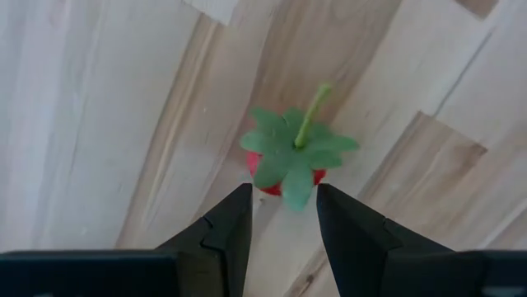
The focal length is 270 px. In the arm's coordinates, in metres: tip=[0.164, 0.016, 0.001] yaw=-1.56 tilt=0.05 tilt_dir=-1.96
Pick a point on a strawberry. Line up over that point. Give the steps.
Strawberry: at (288, 161)
Going straight down, the gripper lands at: (290, 197)
Offset right in the picture ~ 0.000 m
Offset up in the picture ~ 0.014 m
Picture right, in the arm's axes = (cos(yaw), sin(yaw)) = (cos(-1.56), sin(-1.56)) = (0.011, -1.000)
Picture up, in the arm's axes = (-sin(yaw), cos(yaw)) = (1.000, 0.011)
Move = offset right * picture right + offset up * picture up = 0.000 * (0.011, -1.000) + 0.014 * (1.000, 0.011) = (0.014, 0.000) m
Target = tip + move = (0.164, 0.016) + (0.014, 0.000) = (0.178, 0.016) m
Length of the move = sqrt(0.014**2 + 0.000**2) = 0.014 m
Lined up before moving (within 0.02 m)? 0.014 < 0.02, so yes
